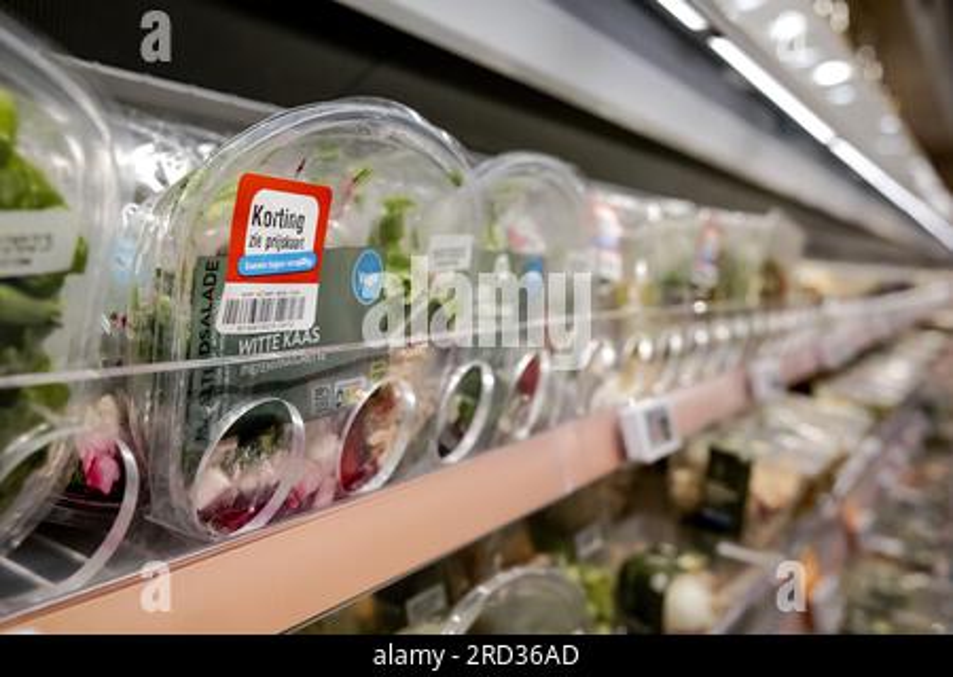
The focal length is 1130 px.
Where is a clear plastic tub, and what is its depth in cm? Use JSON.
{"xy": [320, 333], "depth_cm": 50.4}
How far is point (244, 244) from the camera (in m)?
0.468
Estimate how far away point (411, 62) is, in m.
0.703
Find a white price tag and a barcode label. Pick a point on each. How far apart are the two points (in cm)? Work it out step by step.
White price tag: pixel (649, 430), depth ≈ 68.5 cm
Barcode label: pixel (265, 309), depth ≈ 47.9 cm
Difference across the image ≈ 20.6 cm
Depth difference = 68.5 - 47.9 = 20.6 cm
Distance = √(difference across the image² + depth difference²) = √(20.6² + 20.6²) = 29.1 cm
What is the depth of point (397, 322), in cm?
54.2
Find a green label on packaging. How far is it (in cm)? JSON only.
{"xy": [725, 491], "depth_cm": 92.8}
